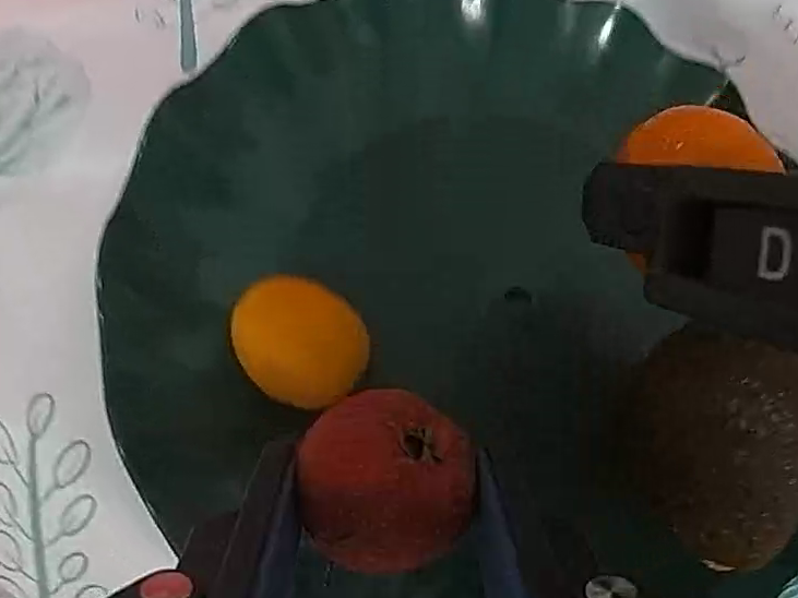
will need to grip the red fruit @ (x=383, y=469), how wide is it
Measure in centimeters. I'd put it at 2.9 centimeters.
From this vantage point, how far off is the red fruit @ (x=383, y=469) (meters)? 0.104 meters from the camera.
